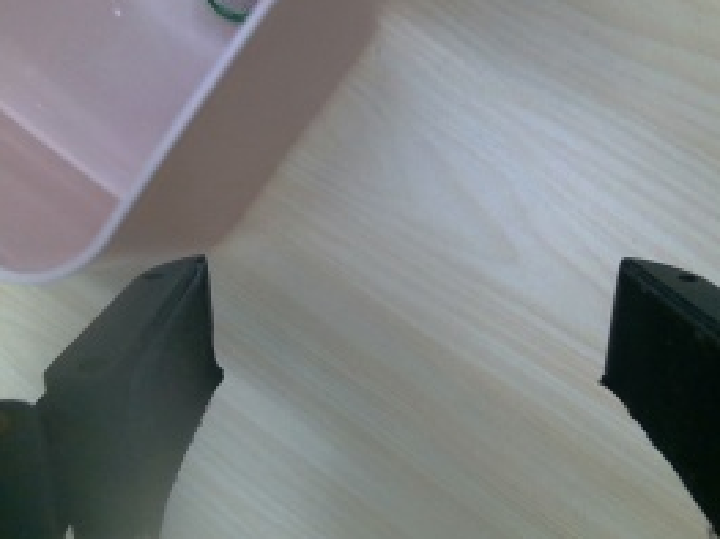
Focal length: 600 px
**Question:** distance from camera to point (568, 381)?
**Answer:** Approx. 272 mm

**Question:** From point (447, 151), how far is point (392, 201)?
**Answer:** Approx. 33 mm

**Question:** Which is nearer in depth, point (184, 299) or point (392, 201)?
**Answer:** Point (184, 299)

